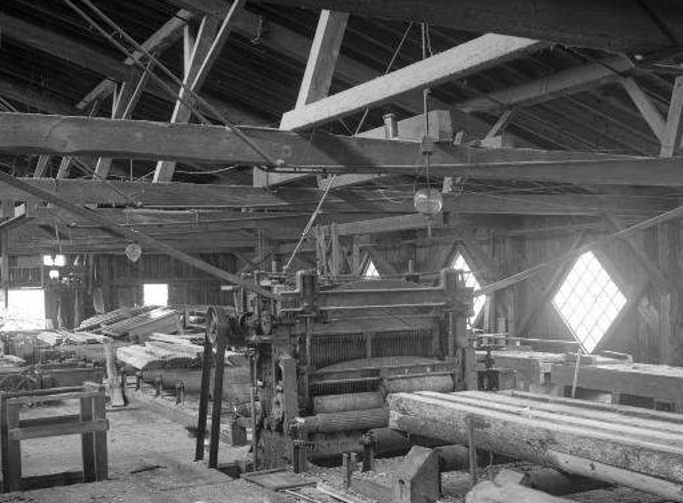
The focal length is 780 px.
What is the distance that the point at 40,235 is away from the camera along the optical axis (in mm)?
14769

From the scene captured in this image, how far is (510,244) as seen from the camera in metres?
14.5

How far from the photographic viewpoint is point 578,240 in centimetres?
1300

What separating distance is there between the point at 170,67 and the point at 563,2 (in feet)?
25.0

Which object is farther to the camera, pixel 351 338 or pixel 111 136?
pixel 351 338

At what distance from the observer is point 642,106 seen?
6.09 metres

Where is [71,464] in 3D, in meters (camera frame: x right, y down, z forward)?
(-2.87, 2.27, 8.35)

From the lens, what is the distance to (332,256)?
940 centimetres

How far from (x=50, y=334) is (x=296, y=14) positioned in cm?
1100

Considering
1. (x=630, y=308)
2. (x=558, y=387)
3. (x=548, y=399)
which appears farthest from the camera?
(x=630, y=308)

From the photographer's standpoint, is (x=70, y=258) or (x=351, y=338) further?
(x=70, y=258)

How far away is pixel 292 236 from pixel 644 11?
12.6m

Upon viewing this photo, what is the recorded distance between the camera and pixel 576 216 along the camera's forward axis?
12.8m

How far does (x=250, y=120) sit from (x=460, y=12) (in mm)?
7300

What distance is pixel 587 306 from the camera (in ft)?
42.3

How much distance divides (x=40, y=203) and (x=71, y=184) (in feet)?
3.12

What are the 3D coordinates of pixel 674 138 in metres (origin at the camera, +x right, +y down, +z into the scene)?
(2.50, -0.85, 5.86)

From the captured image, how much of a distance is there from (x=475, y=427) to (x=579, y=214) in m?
7.43

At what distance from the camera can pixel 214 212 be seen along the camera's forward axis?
1159 cm

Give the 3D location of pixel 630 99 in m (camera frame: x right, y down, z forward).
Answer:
(2.73, -1.44, 7.40)

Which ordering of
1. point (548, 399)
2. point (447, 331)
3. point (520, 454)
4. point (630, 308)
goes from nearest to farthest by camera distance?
point (520, 454)
point (548, 399)
point (447, 331)
point (630, 308)

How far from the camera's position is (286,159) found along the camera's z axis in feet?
19.5
